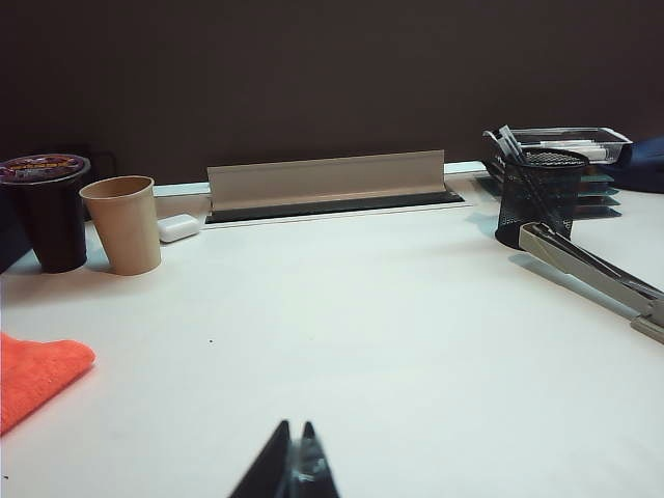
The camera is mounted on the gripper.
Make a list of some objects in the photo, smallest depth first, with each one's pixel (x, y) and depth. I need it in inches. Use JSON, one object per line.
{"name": "orange cloth", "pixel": [32, 372], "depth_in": 13.2}
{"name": "gray stapler", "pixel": [554, 249], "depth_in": 18.3}
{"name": "brown paper cup", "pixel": [121, 209], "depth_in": 19.0}
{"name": "black cup", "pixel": [43, 190], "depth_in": 19.0}
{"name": "black mesh pen holder", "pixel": [544, 189], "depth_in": 20.3}
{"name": "clear plastic tray", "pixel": [602, 145], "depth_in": 25.5}
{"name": "dark blue cloth", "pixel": [639, 166], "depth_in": 27.1}

